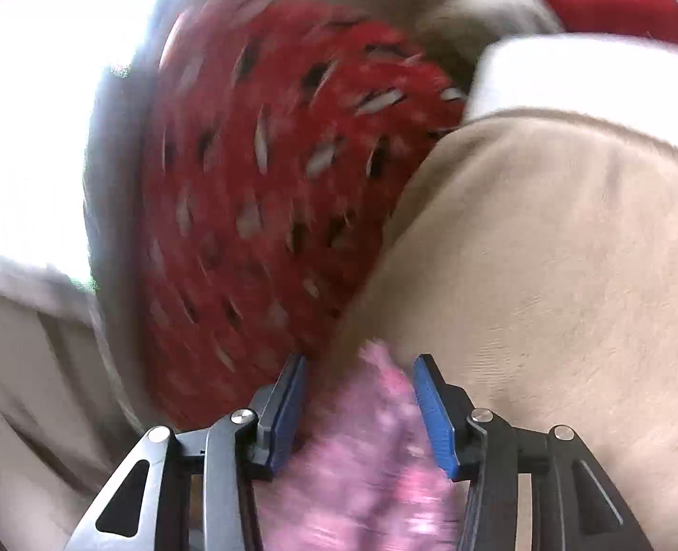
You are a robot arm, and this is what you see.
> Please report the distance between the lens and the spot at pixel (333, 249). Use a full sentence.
The spot at pixel (333, 249) sits 31.9 centimetres from the camera.
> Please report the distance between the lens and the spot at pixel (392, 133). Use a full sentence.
The spot at pixel (392, 133) sits 25.2 centimetres from the camera.
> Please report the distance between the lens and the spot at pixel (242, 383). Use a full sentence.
The spot at pixel (242, 383) sits 43.4 centimetres from the camera.
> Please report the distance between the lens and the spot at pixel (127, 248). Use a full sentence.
The spot at pixel (127, 248) sits 29.9 centimetres from the camera.
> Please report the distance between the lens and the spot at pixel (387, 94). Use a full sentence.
The spot at pixel (387, 94) sits 23.0 centimetres from the camera.
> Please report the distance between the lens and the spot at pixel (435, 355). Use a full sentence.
The spot at pixel (435, 355) sits 14.2 centimetres from the camera.
